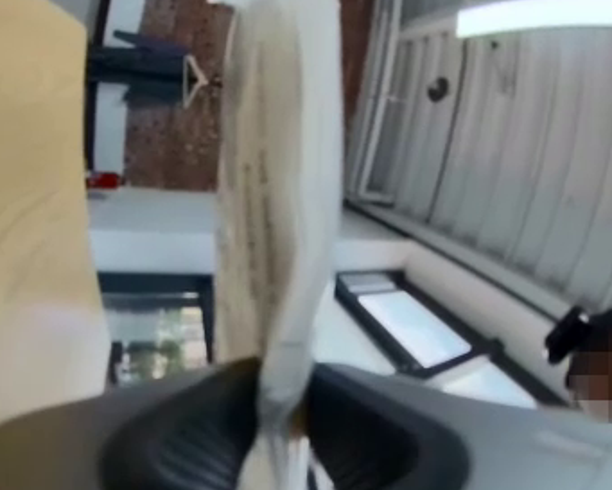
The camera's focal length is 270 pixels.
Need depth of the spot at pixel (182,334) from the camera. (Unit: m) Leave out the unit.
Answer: 1.37
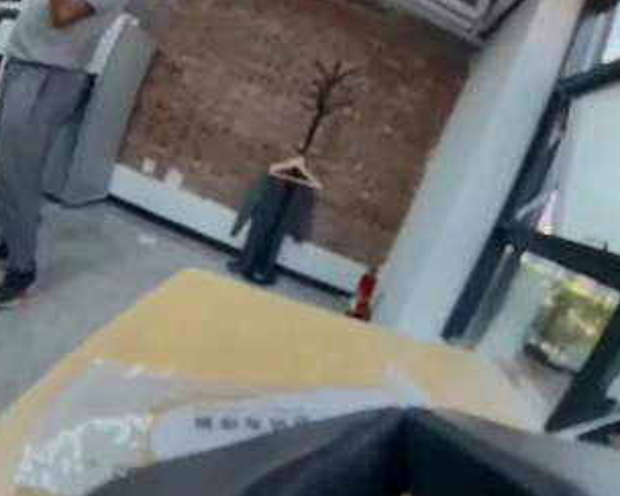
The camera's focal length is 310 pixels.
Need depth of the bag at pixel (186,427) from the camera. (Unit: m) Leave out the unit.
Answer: 0.24
